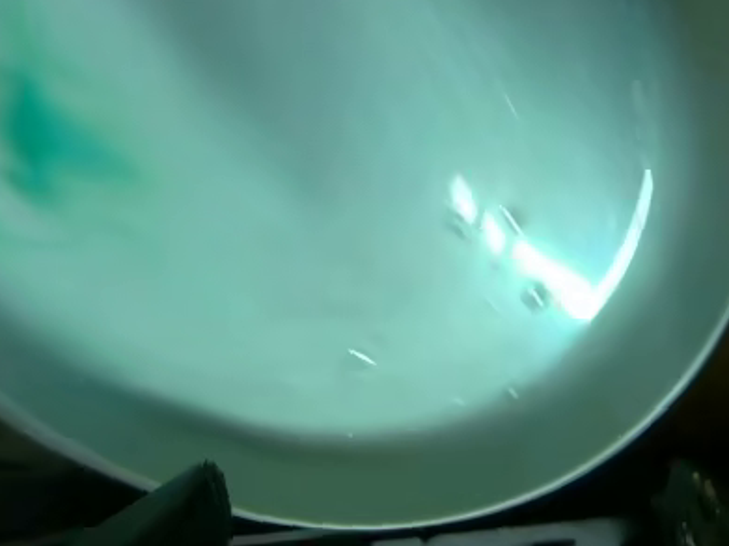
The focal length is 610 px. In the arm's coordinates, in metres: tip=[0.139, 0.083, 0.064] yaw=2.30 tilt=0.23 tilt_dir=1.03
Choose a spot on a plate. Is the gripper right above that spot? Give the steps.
Plate: pixel (312, 241)
Spot straight below the gripper: (418, 275)
Error right in the image ≈ -0.025 m
Error up in the image ≈ 0.010 m
Image right, in the arm's axes = (cos(yaw), sin(yaw)) = (cos(2.30), sin(2.30)) = (-0.666, 0.746)
Image up, in the arm's axes = (-sin(yaw), cos(yaw)) = (-0.746, -0.666)
Move = error right × image right + error up × image up = -0.025 × (-0.666, 0.746) + 0.010 × (-0.746, -0.666) = (0.009, -0.025) m
Goal = tip + move = (0.139, 0.083) + (0.009, -0.025) = (0.148, 0.058) m
Distance to move = √(0.009² + (-0.025)²) = 0.027 m
Lined up (within 0.02 m)? 0.027 ≥ 0.02, so no
